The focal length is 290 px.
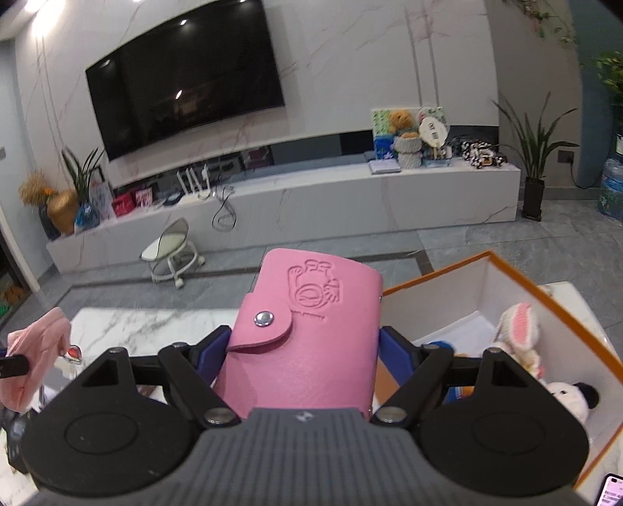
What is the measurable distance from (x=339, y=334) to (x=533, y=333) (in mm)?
273

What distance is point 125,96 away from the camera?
4.236ft

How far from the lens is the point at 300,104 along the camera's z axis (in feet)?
4.598

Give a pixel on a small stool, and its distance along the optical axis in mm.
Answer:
(170,253), 1365 mm

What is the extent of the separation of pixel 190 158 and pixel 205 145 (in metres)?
0.141

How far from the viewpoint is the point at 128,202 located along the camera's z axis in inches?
69.26

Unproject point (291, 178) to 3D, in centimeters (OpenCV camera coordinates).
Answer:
(-8.1, -45.3, 152.4)

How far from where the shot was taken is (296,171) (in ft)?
5.302

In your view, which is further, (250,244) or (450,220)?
(250,244)

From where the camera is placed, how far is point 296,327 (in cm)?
12.4

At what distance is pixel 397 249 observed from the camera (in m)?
1.333

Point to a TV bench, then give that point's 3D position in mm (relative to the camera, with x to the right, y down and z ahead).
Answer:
(312,202), at (27, -299, 1440)

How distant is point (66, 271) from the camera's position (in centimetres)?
195.3

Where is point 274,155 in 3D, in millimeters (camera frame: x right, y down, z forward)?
(-183, -615, 1596)

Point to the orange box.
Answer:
(563, 352)

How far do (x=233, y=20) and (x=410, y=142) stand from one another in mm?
1105

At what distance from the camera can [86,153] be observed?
1.603m

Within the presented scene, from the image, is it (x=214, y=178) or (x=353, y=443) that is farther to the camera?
(x=214, y=178)

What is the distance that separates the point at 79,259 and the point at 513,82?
10.803 feet

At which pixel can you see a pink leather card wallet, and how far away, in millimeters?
[307,330], 123 millimeters

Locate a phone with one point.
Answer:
[611, 490]

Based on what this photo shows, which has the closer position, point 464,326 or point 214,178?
point 464,326
